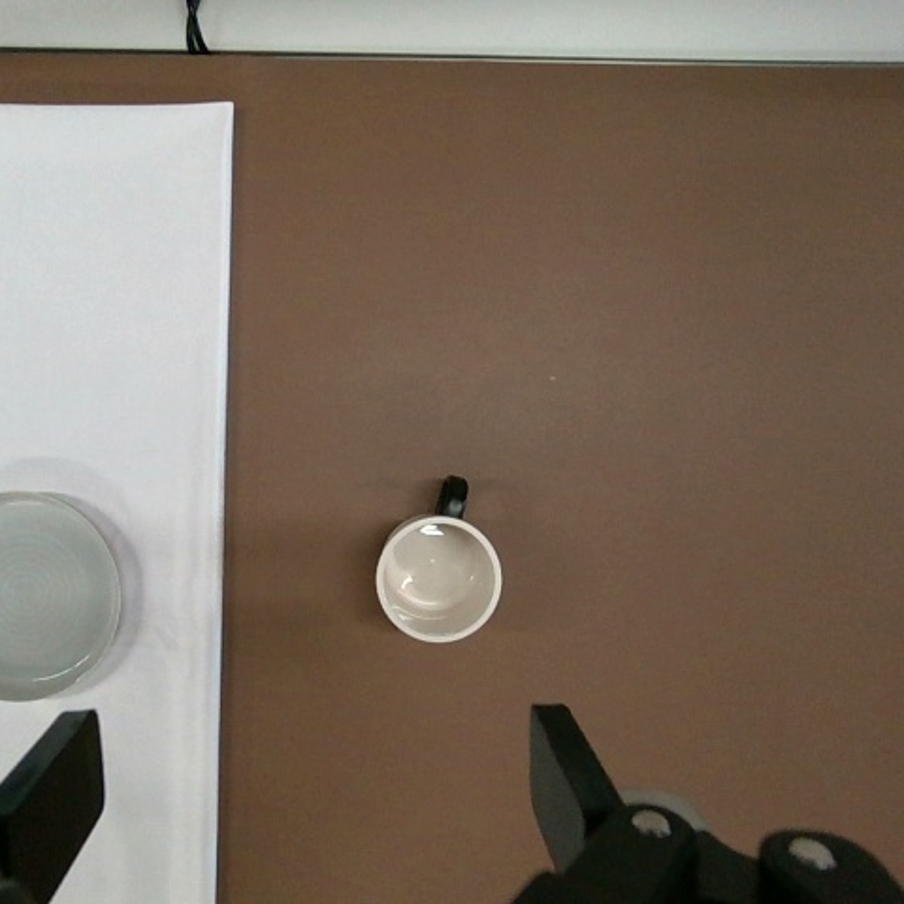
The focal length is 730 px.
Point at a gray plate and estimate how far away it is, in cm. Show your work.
Pixel: (16, 596)
Edge pixels: (18, 492), (18, 701)
Apparent size = 701 − 492 = 209 px
Physical size ≈ 18.3 cm
Distance = focal length × physical size ÷ apparent size = 730 × 18.3 ÷ 209 = 63.9 cm
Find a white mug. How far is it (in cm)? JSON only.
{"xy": [439, 581], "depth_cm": 63.2}
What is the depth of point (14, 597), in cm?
64.1
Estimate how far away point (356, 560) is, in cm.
64.0
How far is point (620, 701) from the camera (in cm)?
63.1
